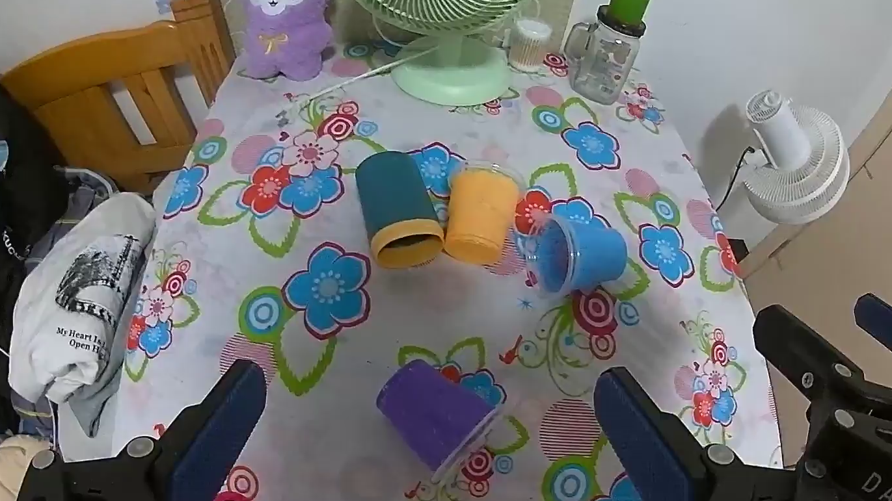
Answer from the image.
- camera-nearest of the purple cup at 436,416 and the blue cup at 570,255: the purple cup
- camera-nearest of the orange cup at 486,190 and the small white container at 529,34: the orange cup
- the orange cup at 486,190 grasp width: 6.0 cm
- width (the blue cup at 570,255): 6.2 cm
